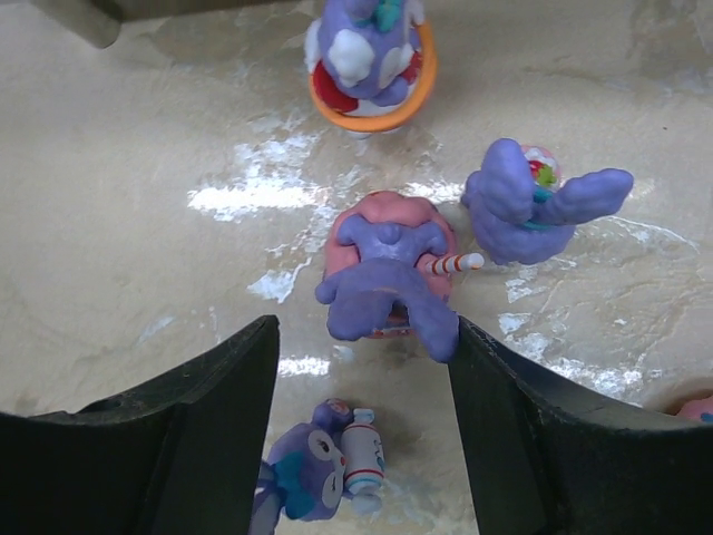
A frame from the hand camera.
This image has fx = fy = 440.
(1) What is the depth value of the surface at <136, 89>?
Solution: Roughly 0.224 m
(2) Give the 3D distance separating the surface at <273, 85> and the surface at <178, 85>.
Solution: Roughly 0.051 m
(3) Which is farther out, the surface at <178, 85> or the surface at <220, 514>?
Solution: The surface at <178, 85>
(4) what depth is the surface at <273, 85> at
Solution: Roughly 0.212 m
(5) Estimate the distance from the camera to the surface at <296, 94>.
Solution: Roughly 0.210 m
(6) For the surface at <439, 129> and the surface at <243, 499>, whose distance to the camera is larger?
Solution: The surface at <439, 129>
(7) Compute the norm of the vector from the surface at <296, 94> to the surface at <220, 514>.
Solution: Roughly 0.182 m
